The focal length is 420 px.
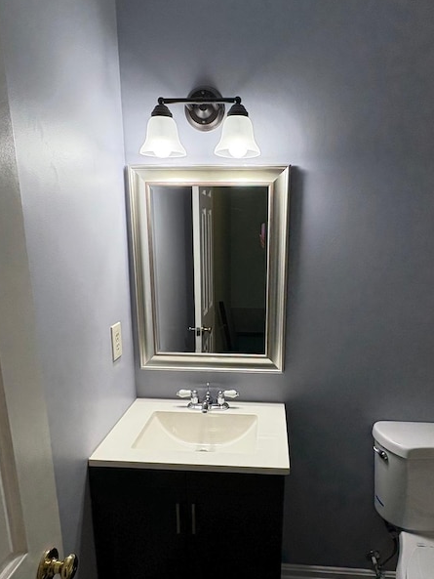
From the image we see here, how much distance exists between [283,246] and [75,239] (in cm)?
73

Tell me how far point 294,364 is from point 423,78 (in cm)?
109

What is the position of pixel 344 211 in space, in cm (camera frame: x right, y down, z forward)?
(47, -28, 152)

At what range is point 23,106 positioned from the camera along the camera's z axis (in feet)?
3.18

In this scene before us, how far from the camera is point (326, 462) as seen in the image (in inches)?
64.7

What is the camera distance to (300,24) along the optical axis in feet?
4.82

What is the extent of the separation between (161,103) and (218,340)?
856 mm

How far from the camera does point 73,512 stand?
3.82ft

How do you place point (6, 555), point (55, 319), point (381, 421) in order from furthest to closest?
point (381, 421) > point (55, 319) > point (6, 555)

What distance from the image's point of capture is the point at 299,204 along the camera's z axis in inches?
60.7

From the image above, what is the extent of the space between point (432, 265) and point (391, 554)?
1247mm

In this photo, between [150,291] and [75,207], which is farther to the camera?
[150,291]

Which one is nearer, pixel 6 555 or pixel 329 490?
pixel 6 555

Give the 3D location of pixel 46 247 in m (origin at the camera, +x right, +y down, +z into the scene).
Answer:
(-0.41, -0.09, 1.05)

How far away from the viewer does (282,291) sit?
62.0 inches

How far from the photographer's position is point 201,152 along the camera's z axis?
157cm

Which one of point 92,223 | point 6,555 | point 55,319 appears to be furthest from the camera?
point 92,223

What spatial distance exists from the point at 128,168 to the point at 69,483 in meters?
1.08

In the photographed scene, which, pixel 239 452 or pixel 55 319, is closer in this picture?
pixel 55 319

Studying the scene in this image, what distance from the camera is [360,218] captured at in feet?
4.96

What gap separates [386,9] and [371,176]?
511 millimetres

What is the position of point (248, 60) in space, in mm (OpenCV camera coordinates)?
(112, -771, 1506)

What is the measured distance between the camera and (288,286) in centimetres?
159
